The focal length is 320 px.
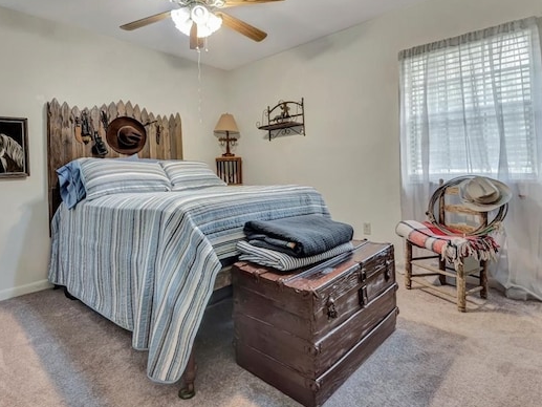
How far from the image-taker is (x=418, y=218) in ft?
9.44

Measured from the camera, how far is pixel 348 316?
1535 millimetres

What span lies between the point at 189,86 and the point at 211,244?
2.91 metres

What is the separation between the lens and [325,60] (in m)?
3.35

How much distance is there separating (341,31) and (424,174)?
1.66m

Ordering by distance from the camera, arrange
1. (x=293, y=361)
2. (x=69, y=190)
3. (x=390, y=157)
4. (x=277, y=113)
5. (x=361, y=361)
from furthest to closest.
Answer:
(x=277, y=113)
(x=390, y=157)
(x=69, y=190)
(x=361, y=361)
(x=293, y=361)

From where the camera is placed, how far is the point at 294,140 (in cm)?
373

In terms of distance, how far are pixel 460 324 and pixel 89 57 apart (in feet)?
12.2

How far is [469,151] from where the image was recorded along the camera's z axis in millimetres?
2578

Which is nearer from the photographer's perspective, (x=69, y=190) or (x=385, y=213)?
(x=69, y=190)

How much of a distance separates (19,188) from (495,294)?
3865 millimetres

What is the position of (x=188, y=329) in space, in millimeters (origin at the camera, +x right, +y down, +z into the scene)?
(-364, 547, 1388)

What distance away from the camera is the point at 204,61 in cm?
388

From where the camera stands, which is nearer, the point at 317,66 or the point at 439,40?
the point at 439,40

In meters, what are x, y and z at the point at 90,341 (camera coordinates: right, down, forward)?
(-1.07, 0.81, 1.85)

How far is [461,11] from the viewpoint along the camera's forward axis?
2.56 metres

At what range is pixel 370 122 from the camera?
10.2 ft

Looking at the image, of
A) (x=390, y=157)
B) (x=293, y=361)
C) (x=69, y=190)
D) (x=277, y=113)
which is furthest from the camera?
(x=277, y=113)

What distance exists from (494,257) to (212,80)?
354 cm

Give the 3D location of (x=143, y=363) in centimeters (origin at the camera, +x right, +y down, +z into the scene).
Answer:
(-67, 83, 165)

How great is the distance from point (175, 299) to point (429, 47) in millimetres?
2758

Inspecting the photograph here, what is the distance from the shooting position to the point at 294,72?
3.61m

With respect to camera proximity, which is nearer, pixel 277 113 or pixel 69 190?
pixel 69 190
